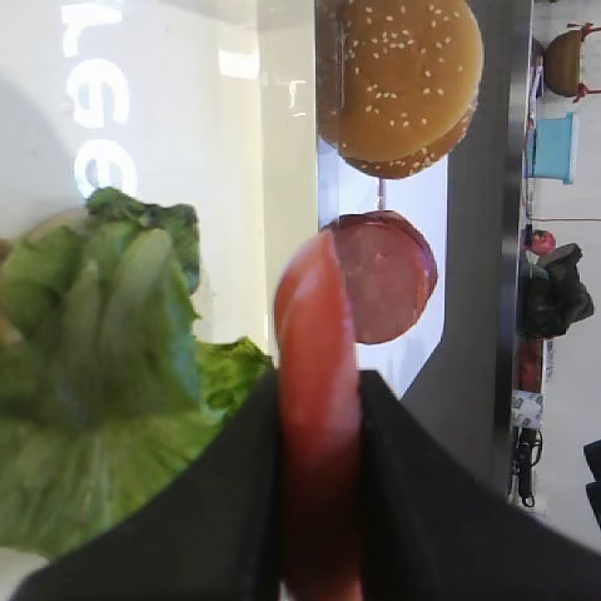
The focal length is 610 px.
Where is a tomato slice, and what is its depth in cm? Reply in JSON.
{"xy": [319, 403], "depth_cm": 9.4}
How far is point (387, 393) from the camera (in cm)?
10.4
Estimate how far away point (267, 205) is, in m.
0.28
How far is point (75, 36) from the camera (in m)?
0.17
